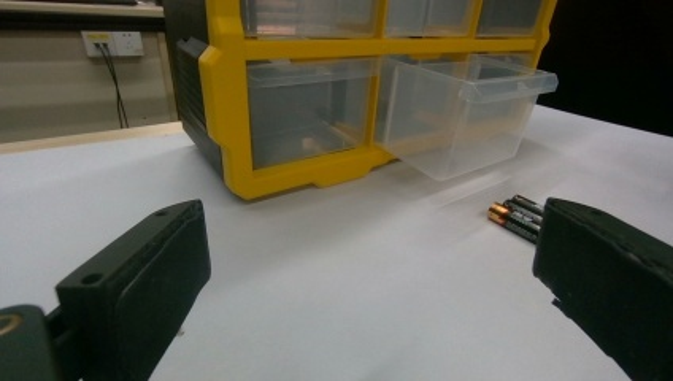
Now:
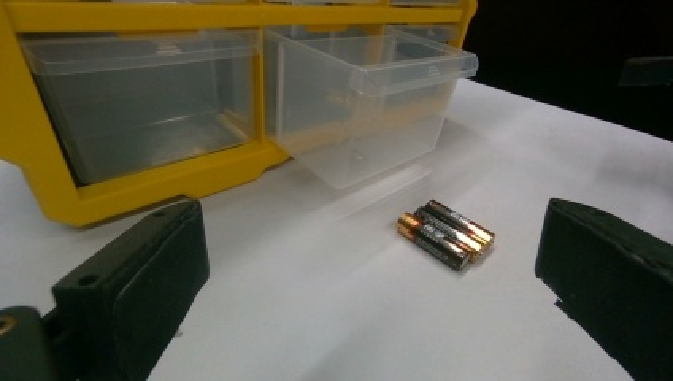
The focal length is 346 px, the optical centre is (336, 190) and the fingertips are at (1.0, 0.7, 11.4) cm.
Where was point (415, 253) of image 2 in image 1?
[505, 234]
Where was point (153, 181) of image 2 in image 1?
[295, 170]
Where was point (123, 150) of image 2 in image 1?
[278, 146]
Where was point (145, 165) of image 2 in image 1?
[289, 159]
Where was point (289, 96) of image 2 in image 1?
[399, 108]
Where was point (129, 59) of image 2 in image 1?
[298, 78]
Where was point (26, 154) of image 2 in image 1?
[233, 144]
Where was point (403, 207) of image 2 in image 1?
[490, 201]
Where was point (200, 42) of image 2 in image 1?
[338, 66]
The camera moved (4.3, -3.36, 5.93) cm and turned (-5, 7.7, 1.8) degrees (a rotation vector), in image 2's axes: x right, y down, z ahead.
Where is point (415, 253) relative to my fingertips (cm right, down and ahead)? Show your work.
Same point in image 1: (505, 234)
Lens distortion: small
With the camera's turn undone = (505, 234) rotated by (5, -7.7, -1.8) degrees = (451, 198)
Disparity in y = 198 - 253 = -55 px
Pixels from centre = 198 - 190 = 8 px
Depth = (focal length × move down - pixels from centre × move ahead) / disparity = (346 × (-3.36) - 8 × 5.93) / (-55) = (-1162.56 - 47.44) / (-55) = -1210 / (-55) = 22.0 cm
Right of the camera = (x - centre x) × depth / focal length = (415 - 336) × 22.0 / 346 = 5.0 cm
Down from the camera = (y - centre y) × depth / focal length = (253 - 190) × 22.0 / 346 = 4.0 cm
From the fingertips = (right, down, depth) - fingertips = (5.0, 4.0, 22.0) - (1.0, 0.7, 11.4) = (4.0, 3.3, 10.6) cm
Would the fingertips close on that exact spot? no
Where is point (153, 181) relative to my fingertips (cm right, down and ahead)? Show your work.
Same point in image 1: (295, 170)
Lens distortion: small
With the camera's turn undone = (295, 170) rotated by (5, -7.7, -1.8) degrees = (245, 141)
Disparity in x = 245 - 153 = 92 px
Pixels from centre = 245 - 336 = -91 px
Depth = (focal length × move right - pixels from centre × move ahead) / disparity = (346 × 4.3 - (-91) × 5.93) / 92 = (1487.8 - (-539.63)) / 92 = 2027.43 / 92 = 22.0 cm
Right of the camera = (x - centre x) × depth / focal length = (153 - 336) × 22.0 / 346 = -11.6 cm
Down from the camera = (y - centre y) × depth / focal length = (181 - 190) × 22.0 / 346 = -0.6 cm
From the fingertips = (right, down, depth) - fingertips = (-11.6, -0.6, 22.0) - (1.0, 0.7, 11.4) = (-12.6, -1.3, 10.6) cm
Would the fingertips close on that exact spot? no
